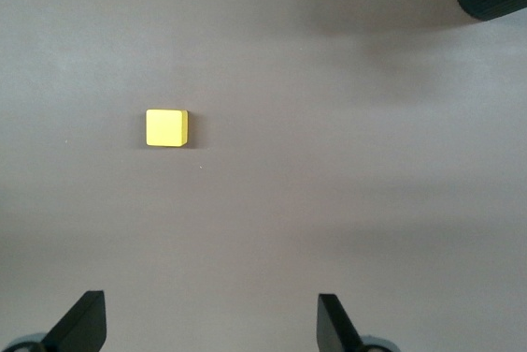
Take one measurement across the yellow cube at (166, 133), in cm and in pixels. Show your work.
True size: about 5.0 cm
Edges: (166, 110), (166, 146)
Size in the image = 146 - 110 = 36 px
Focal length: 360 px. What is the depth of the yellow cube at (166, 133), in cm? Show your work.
Depth = focal length * true size / size in the image = 360 * 5.0 / 36 = 50.0 cm
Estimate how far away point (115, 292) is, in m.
0.599
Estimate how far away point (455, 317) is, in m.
0.584
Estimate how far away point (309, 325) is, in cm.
59.6
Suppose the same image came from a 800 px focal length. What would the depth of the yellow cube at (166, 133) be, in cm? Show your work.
Depth = focal length * true size / size in the image = 800 * 5.0 / 36 = 111.1 cm
